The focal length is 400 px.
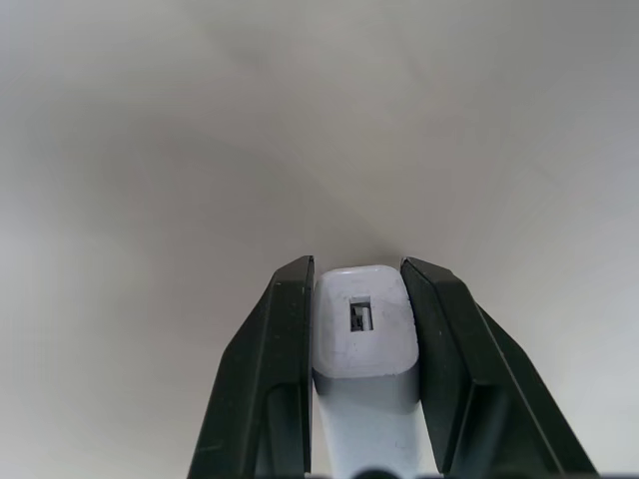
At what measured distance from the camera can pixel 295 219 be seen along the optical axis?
0.099 metres

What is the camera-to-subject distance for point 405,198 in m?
0.096

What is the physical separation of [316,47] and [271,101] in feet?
0.050

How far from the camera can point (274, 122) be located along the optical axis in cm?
9.2

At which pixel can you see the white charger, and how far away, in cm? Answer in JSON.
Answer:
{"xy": [365, 329], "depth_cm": 8.5}

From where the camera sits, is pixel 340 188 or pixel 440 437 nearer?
pixel 440 437

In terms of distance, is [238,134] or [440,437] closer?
[440,437]

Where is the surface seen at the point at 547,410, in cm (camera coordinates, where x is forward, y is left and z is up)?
(6.1, -3.6, -2.7)

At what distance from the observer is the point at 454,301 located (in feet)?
0.245

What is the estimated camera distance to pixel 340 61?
87 mm

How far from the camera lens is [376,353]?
0.080 meters

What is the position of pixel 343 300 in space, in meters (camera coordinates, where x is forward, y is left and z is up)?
(0.092, -0.006, -0.014)

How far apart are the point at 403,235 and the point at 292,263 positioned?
2.9 cm

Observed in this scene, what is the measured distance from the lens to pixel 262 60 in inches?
3.40

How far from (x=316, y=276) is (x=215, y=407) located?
0.047m

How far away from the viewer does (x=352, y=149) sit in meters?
0.094

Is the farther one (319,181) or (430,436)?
(319,181)

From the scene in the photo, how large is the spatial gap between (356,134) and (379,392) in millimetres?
58
